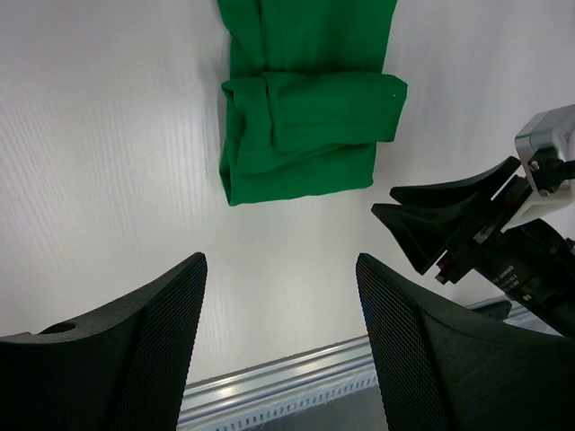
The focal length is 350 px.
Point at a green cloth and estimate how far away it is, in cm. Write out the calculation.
Location: (312, 102)
Edge pixels: (227, 102), (403, 100)
Size in the image = √((403 − 227)² + (102 − 100)²) = 176 px
Actual size ≈ 14.7 cm
Depth = focal length × actual size ÷ size in the image = 350 × 14.7 ÷ 176 = 29.2 cm
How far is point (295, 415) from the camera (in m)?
0.562
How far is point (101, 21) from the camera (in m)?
0.244
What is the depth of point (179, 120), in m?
0.293
